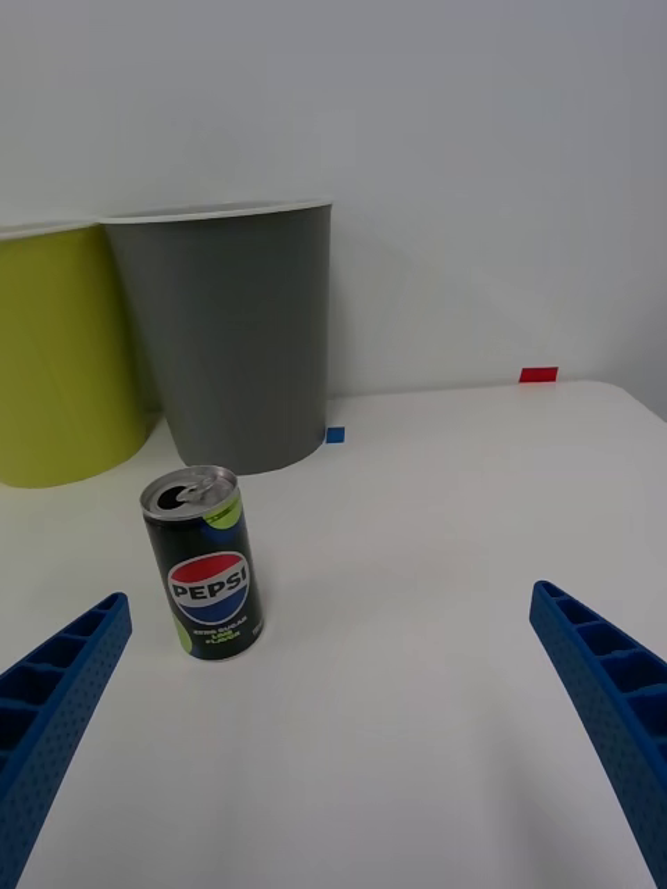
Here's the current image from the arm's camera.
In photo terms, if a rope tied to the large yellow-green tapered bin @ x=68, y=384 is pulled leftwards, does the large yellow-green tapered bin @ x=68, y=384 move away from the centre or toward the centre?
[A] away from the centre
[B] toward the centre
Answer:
A
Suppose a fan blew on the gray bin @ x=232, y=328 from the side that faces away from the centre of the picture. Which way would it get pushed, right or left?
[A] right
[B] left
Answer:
A
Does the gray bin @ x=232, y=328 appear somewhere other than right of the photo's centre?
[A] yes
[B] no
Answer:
A
